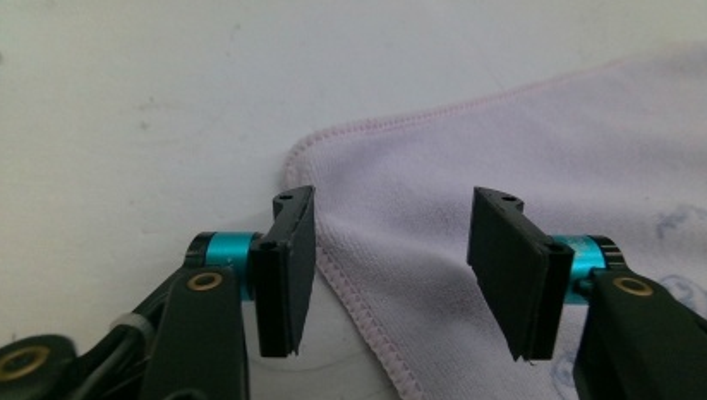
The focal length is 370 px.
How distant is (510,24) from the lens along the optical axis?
0.200 meters

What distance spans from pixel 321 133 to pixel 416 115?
0.041 metres

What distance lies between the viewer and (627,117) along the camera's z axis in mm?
178

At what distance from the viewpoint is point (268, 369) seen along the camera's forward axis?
97 millimetres

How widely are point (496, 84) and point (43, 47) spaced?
184 mm

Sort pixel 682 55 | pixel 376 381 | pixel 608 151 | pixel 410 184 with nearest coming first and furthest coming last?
pixel 376 381, pixel 410 184, pixel 608 151, pixel 682 55

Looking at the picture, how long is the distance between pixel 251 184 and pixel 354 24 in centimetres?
9.9

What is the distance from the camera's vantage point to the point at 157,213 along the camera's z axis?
112mm

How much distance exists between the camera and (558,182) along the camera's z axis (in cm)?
14.8

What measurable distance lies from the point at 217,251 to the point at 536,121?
14.8cm

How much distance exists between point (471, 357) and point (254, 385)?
61mm

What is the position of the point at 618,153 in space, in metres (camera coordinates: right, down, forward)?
(0.119, -0.021, 0.164)

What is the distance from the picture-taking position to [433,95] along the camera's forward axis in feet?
0.527

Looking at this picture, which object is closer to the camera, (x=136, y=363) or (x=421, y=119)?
(x=136, y=363)

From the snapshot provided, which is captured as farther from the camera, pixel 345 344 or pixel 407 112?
pixel 407 112

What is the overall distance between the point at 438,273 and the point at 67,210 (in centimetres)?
11.1

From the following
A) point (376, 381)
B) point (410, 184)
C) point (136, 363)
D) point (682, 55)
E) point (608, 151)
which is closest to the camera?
point (136, 363)

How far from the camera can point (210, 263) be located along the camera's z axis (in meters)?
0.075

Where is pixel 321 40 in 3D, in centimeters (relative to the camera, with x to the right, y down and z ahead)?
(-1.4, -7.1, 16.6)

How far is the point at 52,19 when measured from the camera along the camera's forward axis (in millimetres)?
144

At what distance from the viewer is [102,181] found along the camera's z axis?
115 mm

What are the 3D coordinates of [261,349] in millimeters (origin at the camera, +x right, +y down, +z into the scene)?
(-18, 29, 73)

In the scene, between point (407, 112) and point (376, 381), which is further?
point (407, 112)
